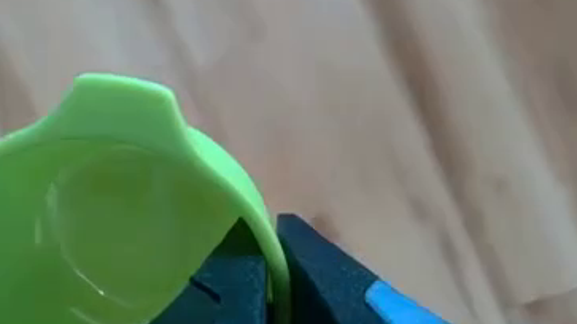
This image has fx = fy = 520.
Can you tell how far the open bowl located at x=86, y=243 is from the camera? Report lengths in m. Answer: I'd estimate 0.115m.
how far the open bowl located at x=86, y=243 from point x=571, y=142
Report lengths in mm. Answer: It's about 219mm.
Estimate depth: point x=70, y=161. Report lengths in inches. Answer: Looks like 4.2in.
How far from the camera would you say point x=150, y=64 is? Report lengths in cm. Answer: Roughly 26.1cm from the viewpoint.
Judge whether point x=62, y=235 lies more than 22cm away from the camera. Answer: No.
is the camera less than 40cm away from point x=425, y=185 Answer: Yes.
